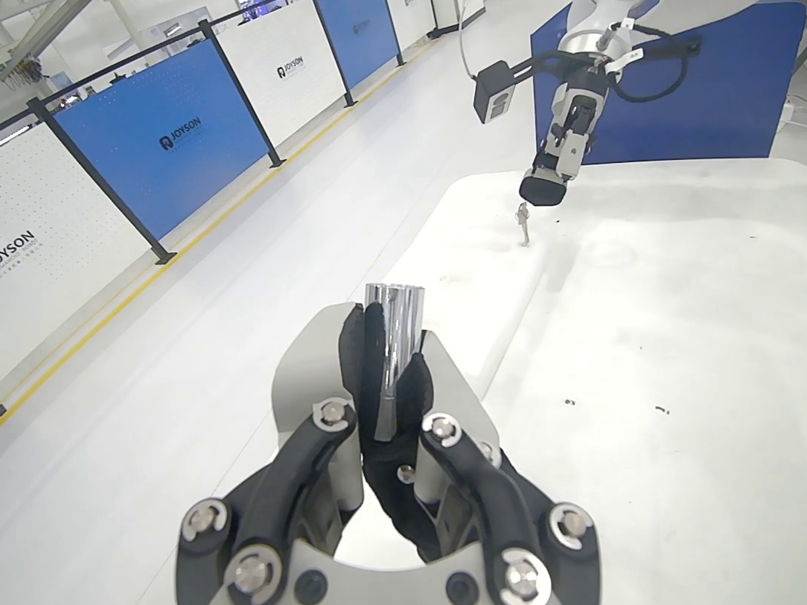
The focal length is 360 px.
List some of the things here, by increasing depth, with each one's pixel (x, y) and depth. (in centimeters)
small metal part: [568, 522]; 7.1 cm
small metal part: [205, 515]; 7.2 cm
small metal part: [329, 414]; 9.0 cm
small metal part: [442, 426]; 9.1 cm
blue partition panel: [169, 135]; 256.5 cm

